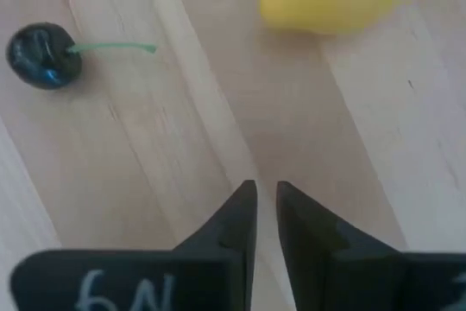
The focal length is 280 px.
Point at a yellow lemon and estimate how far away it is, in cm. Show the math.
Location: (323, 16)
Edge pixels: (263, 16), (379, 16)
Apparent span = 379 - 263 = 116 px
Real span ~ 4.8 cm
Depth = focal length * real span / apparent span = 280 * 4.8 / 116 = 11.6 cm
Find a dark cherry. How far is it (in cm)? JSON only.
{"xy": [45, 65], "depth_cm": 10.9}
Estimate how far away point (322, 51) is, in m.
0.118
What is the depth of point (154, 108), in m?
0.120
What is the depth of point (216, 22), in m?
0.119
